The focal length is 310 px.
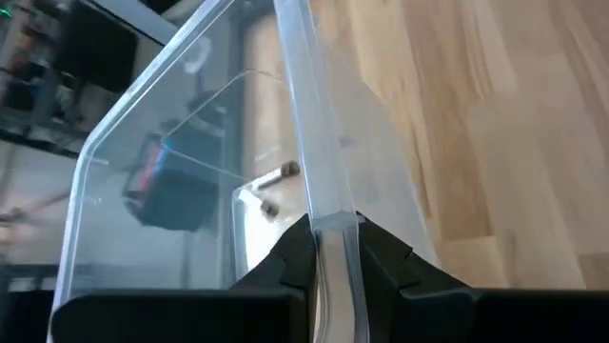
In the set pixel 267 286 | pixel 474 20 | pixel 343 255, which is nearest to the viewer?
pixel 267 286

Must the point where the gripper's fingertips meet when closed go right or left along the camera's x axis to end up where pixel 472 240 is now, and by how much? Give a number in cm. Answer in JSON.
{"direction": "right", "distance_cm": 12.4}

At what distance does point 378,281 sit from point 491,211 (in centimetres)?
21.8

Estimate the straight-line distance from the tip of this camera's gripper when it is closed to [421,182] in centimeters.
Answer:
19.9

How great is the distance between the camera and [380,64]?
343 millimetres

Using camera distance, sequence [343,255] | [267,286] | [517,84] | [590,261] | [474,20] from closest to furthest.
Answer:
[267,286], [343,255], [590,261], [517,84], [474,20]

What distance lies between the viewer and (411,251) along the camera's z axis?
0.076 metres

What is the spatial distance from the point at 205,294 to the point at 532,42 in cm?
32.8

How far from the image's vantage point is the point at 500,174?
24.8cm

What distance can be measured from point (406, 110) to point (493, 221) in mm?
131

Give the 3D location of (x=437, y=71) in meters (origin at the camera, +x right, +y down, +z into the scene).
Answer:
(0.129, -0.101, 0.302)

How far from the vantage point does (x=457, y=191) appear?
0.264 m

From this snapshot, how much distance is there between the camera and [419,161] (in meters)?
0.291

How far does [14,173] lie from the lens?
2.446m

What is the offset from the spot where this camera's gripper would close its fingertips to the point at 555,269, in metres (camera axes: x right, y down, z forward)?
(0.164, 0.047, 0.104)

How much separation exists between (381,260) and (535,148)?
237mm

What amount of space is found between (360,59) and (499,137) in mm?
178

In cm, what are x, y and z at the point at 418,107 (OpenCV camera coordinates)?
(11.0, -6.6, 30.4)

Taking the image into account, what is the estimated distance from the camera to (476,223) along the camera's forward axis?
24.9cm

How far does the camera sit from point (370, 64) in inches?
13.78

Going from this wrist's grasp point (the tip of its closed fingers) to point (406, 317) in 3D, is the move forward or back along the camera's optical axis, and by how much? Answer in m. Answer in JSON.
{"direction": "back", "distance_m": 0.052}

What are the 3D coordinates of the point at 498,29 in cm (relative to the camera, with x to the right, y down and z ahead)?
(17.5, -13.2, 27.8)

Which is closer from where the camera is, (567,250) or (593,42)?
(567,250)

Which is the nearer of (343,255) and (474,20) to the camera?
(343,255)

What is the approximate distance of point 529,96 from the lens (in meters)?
0.250

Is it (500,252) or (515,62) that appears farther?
(515,62)

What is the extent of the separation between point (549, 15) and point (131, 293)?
348 millimetres
